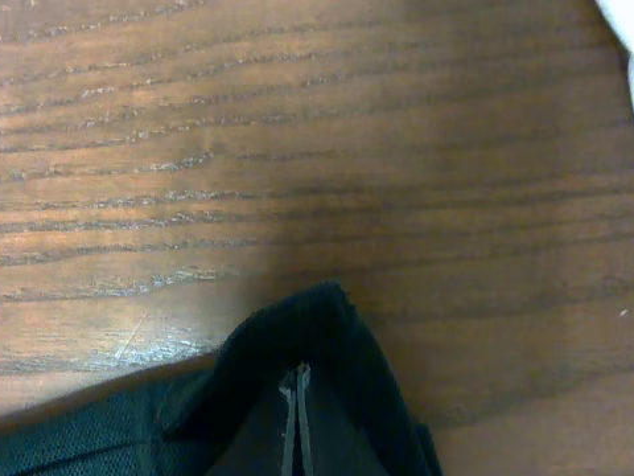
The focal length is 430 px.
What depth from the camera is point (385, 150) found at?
0.104 meters

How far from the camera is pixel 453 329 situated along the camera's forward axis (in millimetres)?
102

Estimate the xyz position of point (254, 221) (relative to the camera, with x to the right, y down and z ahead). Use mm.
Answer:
(-15, -4, 104)

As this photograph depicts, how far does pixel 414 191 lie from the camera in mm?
103

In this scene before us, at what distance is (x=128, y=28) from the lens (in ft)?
0.346

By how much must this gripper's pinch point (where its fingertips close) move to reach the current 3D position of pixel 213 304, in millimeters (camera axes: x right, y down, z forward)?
(-20, -18, 8)

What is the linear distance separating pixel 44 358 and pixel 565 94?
14.2 centimetres

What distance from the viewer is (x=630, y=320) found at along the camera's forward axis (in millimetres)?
102

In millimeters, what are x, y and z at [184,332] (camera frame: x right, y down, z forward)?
(-32, 23, 103)

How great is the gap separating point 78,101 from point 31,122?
1.4 centimetres

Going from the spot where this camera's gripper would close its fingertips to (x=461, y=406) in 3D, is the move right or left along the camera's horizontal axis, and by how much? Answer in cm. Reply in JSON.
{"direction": "right", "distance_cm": 3.9}

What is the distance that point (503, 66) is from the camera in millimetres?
104

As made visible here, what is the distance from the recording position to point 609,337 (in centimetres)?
10.2

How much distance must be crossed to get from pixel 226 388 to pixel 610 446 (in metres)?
0.089

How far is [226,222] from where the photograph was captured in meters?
0.104

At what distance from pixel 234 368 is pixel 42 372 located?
0.164 ft

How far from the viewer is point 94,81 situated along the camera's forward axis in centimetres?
10.5

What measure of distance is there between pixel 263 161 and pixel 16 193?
6.4cm

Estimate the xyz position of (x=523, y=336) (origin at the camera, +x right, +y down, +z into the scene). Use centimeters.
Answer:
(4.8, 2.3, 10.2)

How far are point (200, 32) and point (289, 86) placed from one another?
1.06 inches

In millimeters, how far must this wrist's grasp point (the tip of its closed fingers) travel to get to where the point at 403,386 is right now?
27
